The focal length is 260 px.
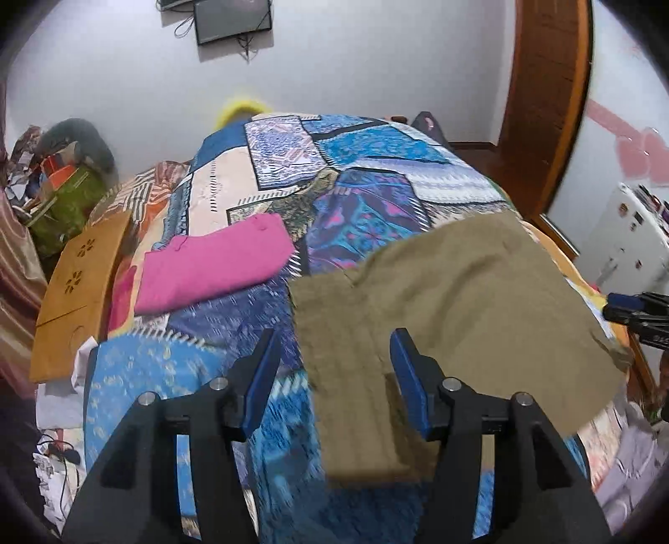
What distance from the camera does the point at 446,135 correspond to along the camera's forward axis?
175.7 cm

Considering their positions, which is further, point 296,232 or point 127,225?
point 127,225

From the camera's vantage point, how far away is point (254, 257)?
0.354 m

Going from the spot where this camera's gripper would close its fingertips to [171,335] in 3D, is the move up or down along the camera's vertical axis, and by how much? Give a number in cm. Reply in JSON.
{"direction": "down", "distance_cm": 4.1}

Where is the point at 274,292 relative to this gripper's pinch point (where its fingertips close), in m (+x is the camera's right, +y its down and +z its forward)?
(-0.071, -0.008, 0.160)

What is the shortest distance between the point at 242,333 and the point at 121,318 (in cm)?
24.9

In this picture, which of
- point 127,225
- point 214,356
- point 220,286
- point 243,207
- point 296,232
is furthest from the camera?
point 127,225

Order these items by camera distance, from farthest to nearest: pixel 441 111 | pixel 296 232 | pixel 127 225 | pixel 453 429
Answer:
1. pixel 441 111
2. pixel 127 225
3. pixel 296 232
4. pixel 453 429

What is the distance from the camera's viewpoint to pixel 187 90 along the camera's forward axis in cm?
98.4

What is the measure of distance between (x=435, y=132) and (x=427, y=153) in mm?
1232

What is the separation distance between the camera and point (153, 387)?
0.199m

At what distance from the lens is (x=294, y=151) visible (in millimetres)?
582

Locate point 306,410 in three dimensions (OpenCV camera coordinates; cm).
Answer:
(-2.4, 11.3, 18.3)

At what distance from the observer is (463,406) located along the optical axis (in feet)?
0.207

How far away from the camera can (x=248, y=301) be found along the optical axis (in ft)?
0.953

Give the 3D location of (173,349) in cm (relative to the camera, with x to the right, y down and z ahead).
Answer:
(-18.1, 8.8, 23.5)

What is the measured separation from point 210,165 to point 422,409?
692 mm

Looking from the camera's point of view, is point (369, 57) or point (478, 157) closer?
point (369, 57)

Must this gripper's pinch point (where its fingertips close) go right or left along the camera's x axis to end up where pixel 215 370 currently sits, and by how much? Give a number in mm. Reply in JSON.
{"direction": "left", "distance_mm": 125}

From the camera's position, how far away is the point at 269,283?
0.304m

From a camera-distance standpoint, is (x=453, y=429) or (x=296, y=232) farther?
(x=296, y=232)

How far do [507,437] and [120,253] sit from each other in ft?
2.463

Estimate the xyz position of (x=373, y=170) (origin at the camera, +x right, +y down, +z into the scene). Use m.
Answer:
(0.065, -0.171, 0.418)

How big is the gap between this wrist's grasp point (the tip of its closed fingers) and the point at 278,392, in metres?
0.110

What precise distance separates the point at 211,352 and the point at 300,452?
0.479 feet

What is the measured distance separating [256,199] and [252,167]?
0.112 meters

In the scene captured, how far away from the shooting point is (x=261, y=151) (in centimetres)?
58.2
